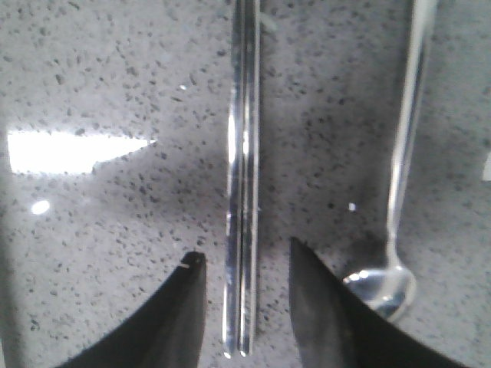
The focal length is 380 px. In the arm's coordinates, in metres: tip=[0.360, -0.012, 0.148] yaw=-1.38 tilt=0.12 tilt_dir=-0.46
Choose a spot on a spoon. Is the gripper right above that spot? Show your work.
Spoon: pixel (386, 289)
Where the gripper would land: (244, 230)
Gap right in the image ≈ 0.061 m
Gap up in the image ≈ -0.032 m
Image right, in the arm's axes = (cos(yaw), sin(yaw)) = (cos(-1.38), sin(-1.38)) = (0.190, -0.982)
Image up, in the arm's axes = (-sin(yaw), cos(yaw)) = (0.982, 0.190)
Move = gap right × image right + gap up × image up = 0.061 × (0.190, -0.982) + (-0.032) × (0.982, 0.190) = (-0.020, -0.066) m
Goal = tip + move = (0.360, -0.012) + (-0.020, -0.066) = (0.340, -0.078) m
Length of the move = √((-0.020)² + (-0.066)²) = 0.069 m
Lined up (within 0.02 m)? 0.069 ≥ 0.02, so no
